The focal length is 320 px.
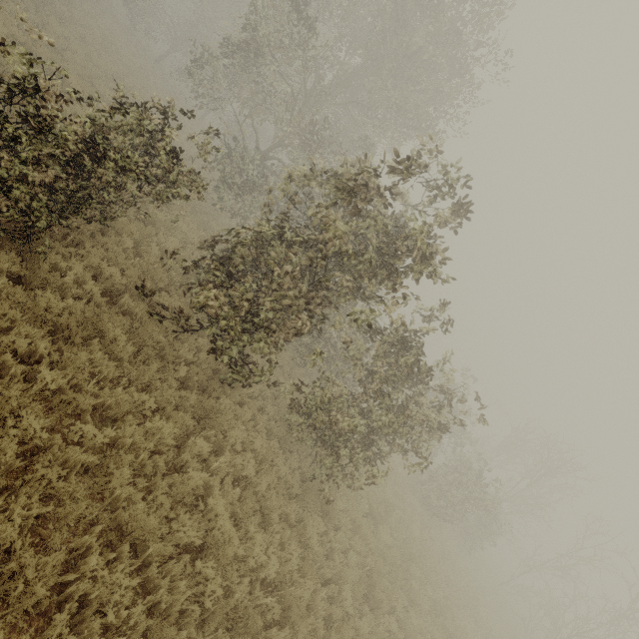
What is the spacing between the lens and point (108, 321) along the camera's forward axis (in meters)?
6.27

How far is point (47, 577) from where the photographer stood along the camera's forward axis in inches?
138

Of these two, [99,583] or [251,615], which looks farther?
[251,615]

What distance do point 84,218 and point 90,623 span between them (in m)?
6.89

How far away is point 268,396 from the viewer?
1102 cm

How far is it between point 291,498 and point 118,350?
5.88 meters

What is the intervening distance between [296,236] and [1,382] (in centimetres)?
559

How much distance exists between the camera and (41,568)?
3578mm

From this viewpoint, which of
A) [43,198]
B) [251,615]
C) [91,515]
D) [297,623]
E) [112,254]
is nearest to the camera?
[91,515]

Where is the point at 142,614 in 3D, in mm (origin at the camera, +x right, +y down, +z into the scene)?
(-2440, 4062, 4398)

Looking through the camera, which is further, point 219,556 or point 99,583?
point 219,556

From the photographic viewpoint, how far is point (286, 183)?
716 centimetres

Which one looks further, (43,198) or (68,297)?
(68,297)

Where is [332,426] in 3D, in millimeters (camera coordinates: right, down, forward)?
(328, 2614, 7781)

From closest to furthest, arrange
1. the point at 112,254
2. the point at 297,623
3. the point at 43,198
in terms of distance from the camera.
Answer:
the point at 43,198 → the point at 297,623 → the point at 112,254

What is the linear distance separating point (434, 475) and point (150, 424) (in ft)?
65.6

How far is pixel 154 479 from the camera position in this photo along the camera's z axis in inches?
218

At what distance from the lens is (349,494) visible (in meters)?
11.4

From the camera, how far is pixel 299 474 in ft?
30.5

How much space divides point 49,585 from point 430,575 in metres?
14.9

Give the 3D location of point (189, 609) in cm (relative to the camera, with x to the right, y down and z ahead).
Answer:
(-195, 433, 477)
